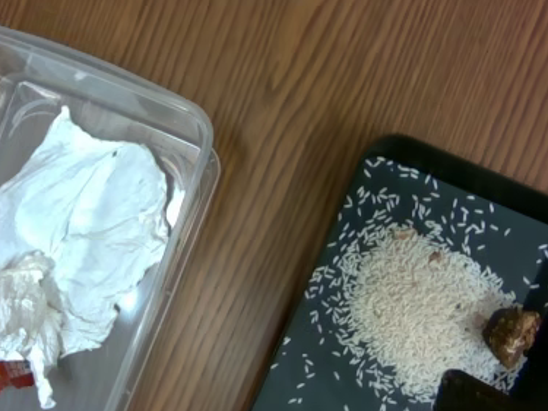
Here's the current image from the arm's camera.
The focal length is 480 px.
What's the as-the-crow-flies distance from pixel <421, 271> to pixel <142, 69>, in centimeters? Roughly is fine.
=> In the real scene, pixel <421, 271> and pixel <142, 69> are separated by 26 centimetres, point to point.
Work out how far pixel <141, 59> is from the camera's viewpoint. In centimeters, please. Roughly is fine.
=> The estimated depth of pixel <141, 59> from the camera is 36 centimetres.
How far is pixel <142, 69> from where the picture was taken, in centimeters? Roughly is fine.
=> The photo places pixel <142, 69> at a depth of 36 centimetres.
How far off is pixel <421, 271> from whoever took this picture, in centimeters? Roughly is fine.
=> The depth of pixel <421, 271> is 37 centimetres.
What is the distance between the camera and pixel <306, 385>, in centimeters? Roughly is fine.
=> Judging by eye, pixel <306, 385> is 36 centimetres from the camera.
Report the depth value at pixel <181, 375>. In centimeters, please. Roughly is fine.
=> Pixel <181, 375> has a depth from the camera of 36 centimetres.
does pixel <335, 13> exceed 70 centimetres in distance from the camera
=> No.
